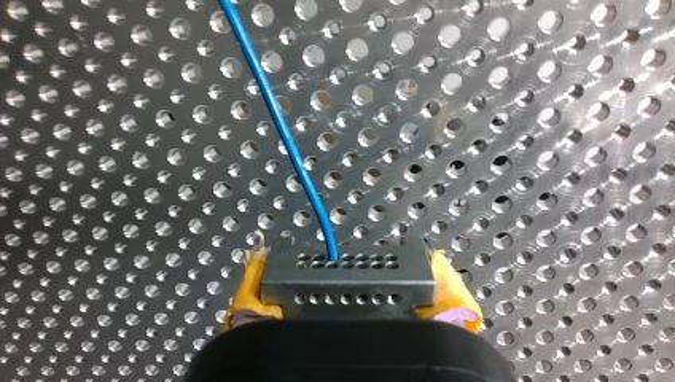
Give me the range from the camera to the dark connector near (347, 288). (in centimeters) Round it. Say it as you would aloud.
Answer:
eleven centimetres
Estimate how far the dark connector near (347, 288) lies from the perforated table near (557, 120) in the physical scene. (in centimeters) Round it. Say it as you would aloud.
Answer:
fifteen centimetres
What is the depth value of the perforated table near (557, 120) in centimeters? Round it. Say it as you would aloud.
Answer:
twenty-one centimetres
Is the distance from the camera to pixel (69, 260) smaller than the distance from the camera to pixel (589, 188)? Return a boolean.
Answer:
false
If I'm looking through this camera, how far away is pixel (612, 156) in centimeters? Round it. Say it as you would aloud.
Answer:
twenty-two centimetres
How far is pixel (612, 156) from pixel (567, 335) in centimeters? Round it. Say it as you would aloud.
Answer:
ten centimetres
